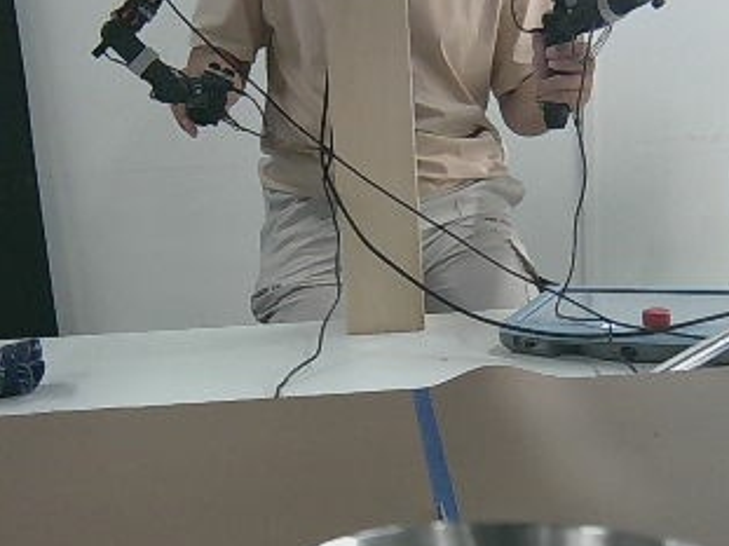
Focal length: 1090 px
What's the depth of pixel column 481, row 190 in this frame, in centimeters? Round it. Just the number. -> 169
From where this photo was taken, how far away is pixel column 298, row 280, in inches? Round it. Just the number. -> 64
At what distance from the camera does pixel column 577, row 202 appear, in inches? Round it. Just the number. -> 104
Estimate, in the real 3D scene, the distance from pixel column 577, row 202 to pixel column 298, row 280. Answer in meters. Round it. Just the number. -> 1.20
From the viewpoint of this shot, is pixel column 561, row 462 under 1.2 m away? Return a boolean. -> true
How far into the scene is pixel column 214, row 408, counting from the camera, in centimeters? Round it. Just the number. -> 68
